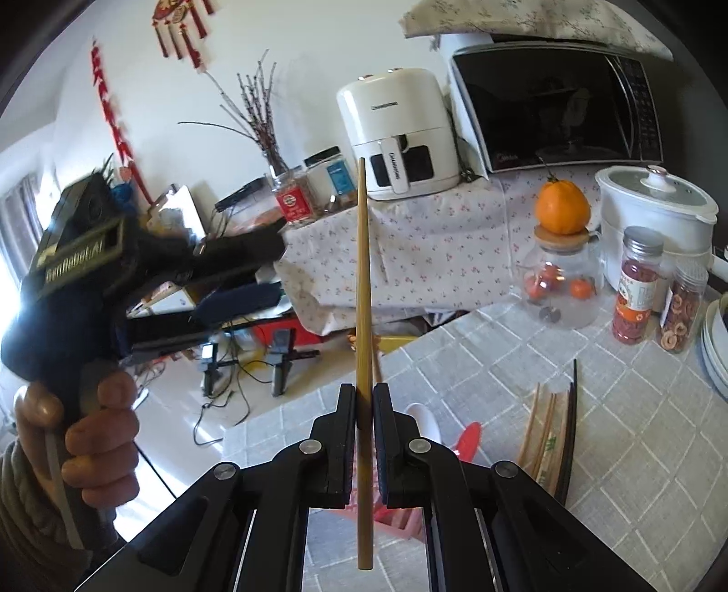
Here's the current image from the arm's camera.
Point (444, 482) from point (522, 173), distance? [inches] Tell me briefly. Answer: ~23.0 inches
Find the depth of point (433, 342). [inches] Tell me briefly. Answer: 16.3 inches.
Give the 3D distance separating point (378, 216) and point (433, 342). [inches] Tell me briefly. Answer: About 12.7 inches apart.
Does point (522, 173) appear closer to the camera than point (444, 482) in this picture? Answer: No
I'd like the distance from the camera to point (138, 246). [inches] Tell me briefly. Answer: Roughly 2.8 inches from the viewpoint.
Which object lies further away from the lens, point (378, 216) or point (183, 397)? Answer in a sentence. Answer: Point (183, 397) is the farther one.
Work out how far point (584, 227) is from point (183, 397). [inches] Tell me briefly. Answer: Roughly 57.6 inches in a straight line.
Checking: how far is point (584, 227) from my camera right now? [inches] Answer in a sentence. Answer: The depth is 10.4 inches.
